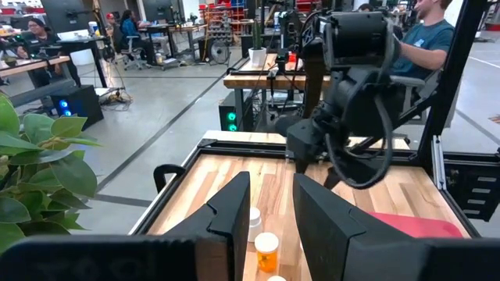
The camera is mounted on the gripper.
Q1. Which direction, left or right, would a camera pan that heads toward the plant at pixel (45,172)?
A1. Left.

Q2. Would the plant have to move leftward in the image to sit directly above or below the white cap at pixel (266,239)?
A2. No.

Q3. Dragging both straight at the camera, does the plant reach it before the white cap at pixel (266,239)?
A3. Yes.

